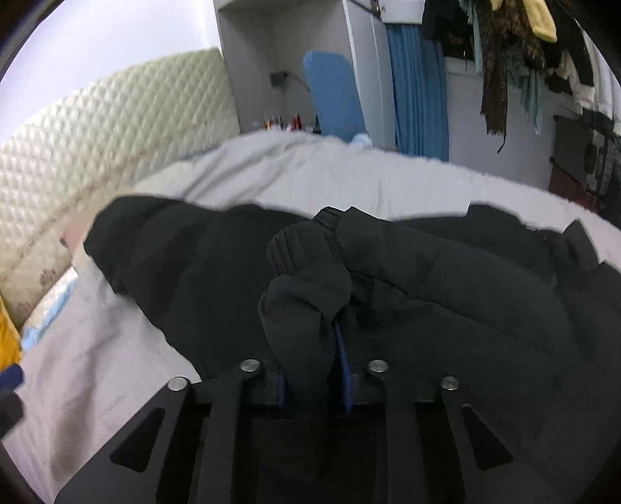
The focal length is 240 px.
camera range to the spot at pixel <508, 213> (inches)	9.4
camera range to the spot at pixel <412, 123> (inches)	58.6
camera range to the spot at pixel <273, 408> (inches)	2.6
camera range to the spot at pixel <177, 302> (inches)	8.0
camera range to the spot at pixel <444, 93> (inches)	48.5
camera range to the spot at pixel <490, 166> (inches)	56.5
